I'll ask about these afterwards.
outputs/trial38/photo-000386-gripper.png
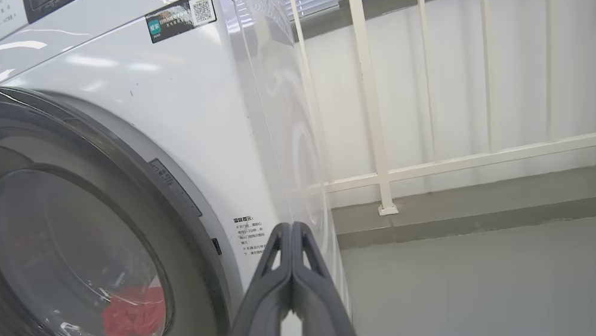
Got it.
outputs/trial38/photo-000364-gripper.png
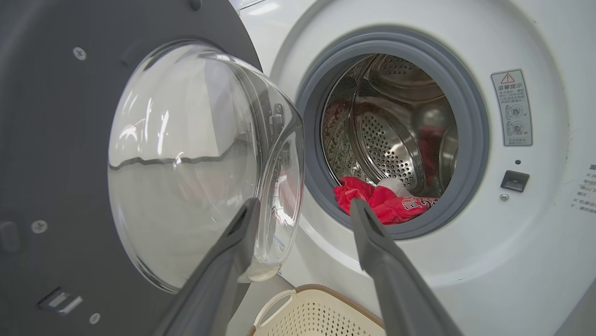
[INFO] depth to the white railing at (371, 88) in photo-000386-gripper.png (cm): 96.6
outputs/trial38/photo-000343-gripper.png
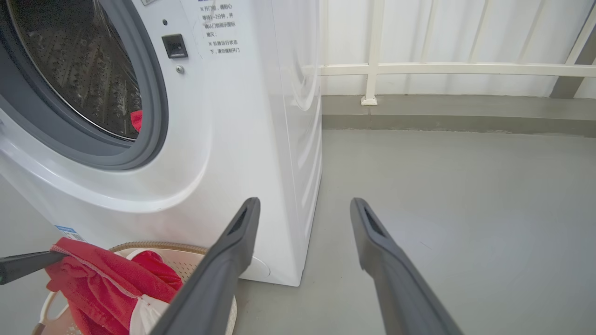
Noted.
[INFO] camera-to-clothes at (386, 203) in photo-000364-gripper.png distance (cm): 42.7
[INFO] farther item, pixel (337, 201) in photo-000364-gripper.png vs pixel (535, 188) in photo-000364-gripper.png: pixel (337, 201) in photo-000364-gripper.png
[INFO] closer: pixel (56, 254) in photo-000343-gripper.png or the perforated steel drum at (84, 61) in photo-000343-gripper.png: pixel (56, 254) in photo-000343-gripper.png
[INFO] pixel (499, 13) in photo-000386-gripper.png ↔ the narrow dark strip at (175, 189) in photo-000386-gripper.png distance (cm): 116.0
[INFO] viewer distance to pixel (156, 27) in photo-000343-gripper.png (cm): 21.2
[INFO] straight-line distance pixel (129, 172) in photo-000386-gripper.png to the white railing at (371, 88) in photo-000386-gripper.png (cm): 85.7
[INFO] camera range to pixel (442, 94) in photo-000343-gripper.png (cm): 102.1
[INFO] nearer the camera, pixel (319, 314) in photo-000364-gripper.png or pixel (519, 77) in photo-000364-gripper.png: pixel (519, 77) in photo-000364-gripper.png
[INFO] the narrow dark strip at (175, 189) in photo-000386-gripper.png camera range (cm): 26.6
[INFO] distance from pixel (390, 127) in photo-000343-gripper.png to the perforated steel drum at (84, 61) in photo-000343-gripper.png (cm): 98.3
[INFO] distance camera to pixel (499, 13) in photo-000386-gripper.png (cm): 97.1
